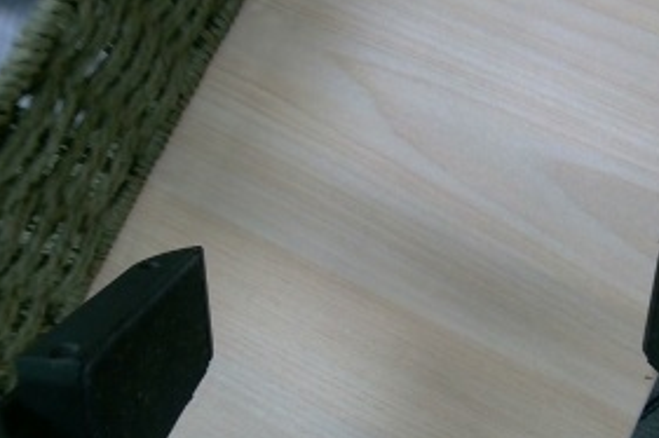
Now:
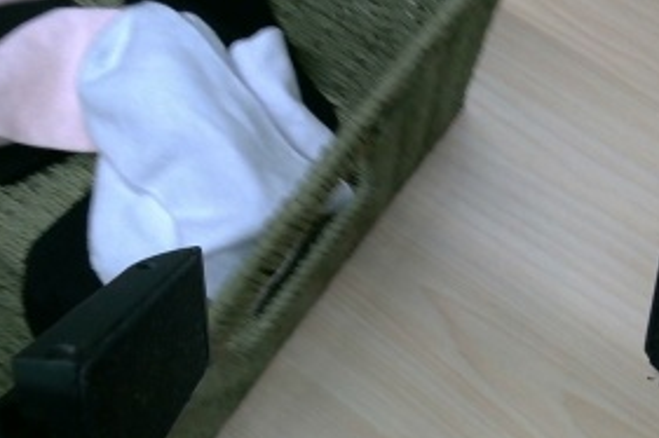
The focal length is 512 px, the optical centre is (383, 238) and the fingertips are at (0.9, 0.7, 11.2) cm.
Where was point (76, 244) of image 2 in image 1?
out of view
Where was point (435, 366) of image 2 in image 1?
[360, 156]
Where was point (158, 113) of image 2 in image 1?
out of view
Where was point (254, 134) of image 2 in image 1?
out of view
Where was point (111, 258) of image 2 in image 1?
out of view
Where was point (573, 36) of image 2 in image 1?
out of view
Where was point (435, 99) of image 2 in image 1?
out of view
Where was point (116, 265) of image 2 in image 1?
out of view
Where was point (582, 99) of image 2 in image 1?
out of view
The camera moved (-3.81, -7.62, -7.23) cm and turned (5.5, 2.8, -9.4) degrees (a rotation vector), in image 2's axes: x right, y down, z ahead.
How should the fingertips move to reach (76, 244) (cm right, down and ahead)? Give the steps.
In image 1: out of view, so can't triangulate
Depth by eye: about 25.6 cm
Right of the camera = (x - centre x) * depth / focal length = (76 - 383) * 25.6 / 512 = -15.4 cm
Down from the camera = (y - centre y) * depth / focal length = (244 - 238) * 25.6 / 512 = 0.3 cm
From the fingertips = (right, down, depth) - fingertips = (-15.4, 0.3, 25.6) - (0.9, 0.7, 11.2) = (-16.3, -0.4, 14.4) cm
Between the fingers? no
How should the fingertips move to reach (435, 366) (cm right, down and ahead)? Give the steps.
In image 1: (360, 156)
Lens distortion: small
Without the rotation = (360, 156) rotated by (-5.5, -2.8, 9.4) degrees = (345, 201)
Parallax in y = 201 - 366 = -165 px
Pixels from centre = 201 - 238 = -37 px
Depth = (focal length * move down - pixels from centre * move ahead) / parallax = (512 * (-7.62) - (-37) * (-7.23)) / (-165) = (-3901.44 - 267.51) / (-165) = -4168.95 / (-165) = 25.3 cm
Right of the camera = (x - centre x) * depth / focal length = (435 - 383) * 25.3 / 512 = 2.6 cm
Down from the camera = (y - centre y) * depth / focal length = (366 - 238) * 25.3 / 512 = 6.3 cm
From the fingertips = (right, down, depth) - fingertips = (2.6, 6.3, 25.3) - (0.9, 0.7, 11.2) = (1.7, 5.6, 14.1) cm
Between the fingers? no
